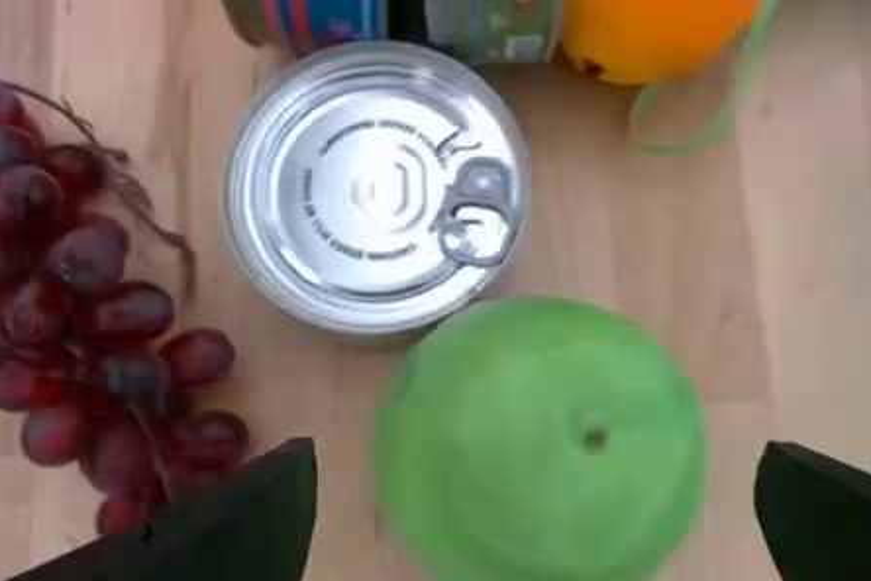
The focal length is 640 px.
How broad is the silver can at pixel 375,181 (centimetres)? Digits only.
8.4

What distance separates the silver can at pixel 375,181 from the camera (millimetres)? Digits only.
175

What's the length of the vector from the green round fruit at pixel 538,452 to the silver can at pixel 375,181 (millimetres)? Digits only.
90

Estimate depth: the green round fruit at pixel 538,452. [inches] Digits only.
5.1

